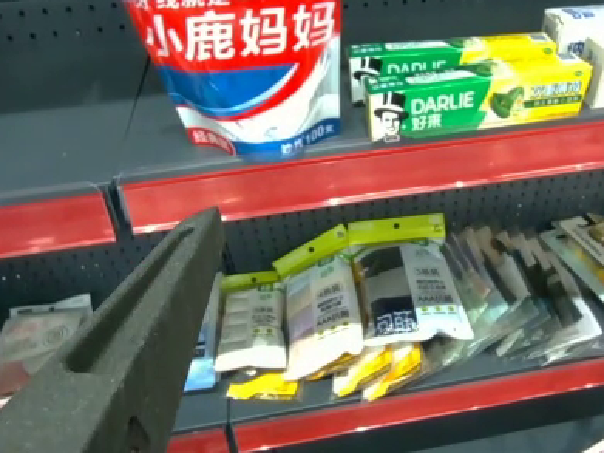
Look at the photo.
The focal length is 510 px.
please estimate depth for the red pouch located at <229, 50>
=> Looks like 35.8 cm.
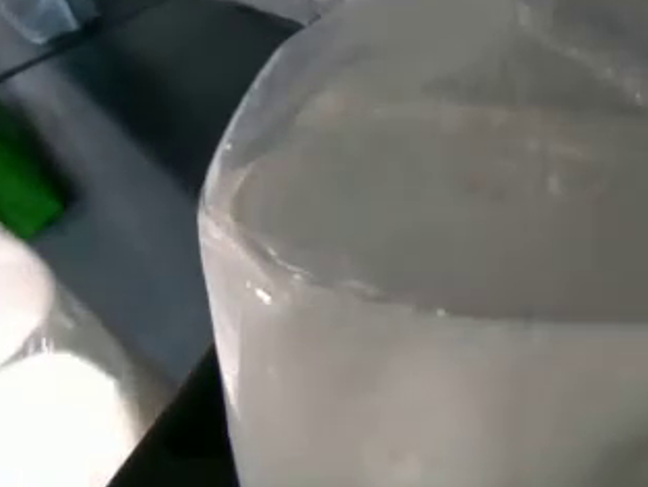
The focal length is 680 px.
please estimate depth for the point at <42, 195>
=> Looks like 52.7 cm.
